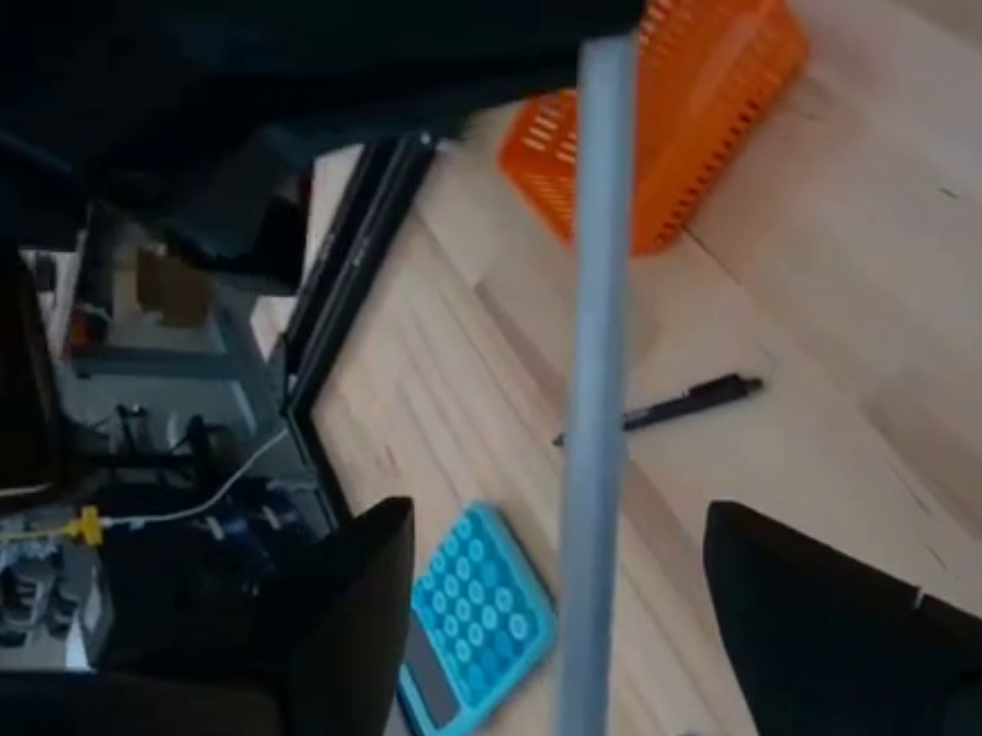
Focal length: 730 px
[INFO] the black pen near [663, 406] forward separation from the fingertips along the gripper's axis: 27.9 centimeters
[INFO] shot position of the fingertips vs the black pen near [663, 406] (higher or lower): lower
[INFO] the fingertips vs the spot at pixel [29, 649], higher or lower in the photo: higher
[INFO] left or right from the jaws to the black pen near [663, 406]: right
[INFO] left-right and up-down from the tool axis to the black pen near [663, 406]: right 7.3 centimeters and down 7.8 centimeters
